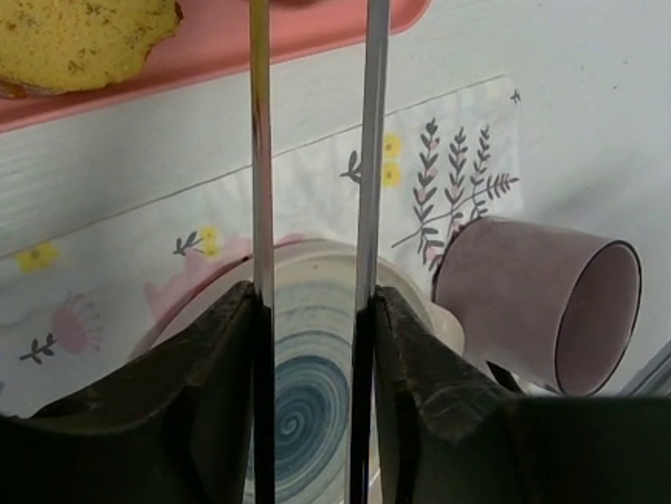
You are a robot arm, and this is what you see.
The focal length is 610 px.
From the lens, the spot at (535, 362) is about 31.2 cm away.
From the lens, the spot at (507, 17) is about 34.7 cm away.
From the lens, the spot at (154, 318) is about 24.7 cm away.
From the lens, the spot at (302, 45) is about 26.1 cm away.
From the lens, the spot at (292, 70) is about 26.3 cm away.
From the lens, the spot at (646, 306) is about 57.6 cm away.
